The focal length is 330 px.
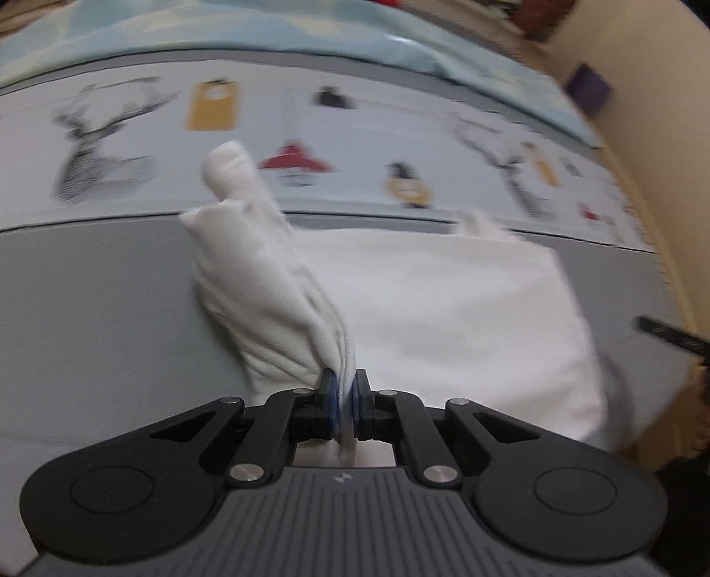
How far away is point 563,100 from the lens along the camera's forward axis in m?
0.84

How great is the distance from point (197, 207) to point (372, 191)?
0.629 ft

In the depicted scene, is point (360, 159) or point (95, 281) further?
point (360, 159)

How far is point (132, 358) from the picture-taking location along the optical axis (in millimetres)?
212

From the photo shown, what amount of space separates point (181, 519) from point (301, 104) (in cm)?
47.3

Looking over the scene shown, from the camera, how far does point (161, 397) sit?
20.8 cm

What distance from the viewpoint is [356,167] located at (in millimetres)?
373

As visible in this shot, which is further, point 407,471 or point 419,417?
point 419,417

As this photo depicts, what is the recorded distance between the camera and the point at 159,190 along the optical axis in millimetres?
278

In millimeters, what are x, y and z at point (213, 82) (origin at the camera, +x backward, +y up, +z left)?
(-372, 307, 188)

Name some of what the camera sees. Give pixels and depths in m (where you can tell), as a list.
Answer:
- small white garment (434,306)
- grey bed sheet (97,302): 0.217 m

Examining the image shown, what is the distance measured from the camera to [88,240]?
23.3cm

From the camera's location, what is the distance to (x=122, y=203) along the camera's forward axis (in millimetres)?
259

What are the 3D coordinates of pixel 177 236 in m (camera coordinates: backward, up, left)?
(-0.266, 0.055, 0.150)

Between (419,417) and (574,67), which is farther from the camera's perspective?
(574,67)

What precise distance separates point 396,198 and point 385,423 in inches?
12.37

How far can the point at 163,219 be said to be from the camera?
0.878 feet

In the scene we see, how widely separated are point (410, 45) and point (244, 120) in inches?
17.75
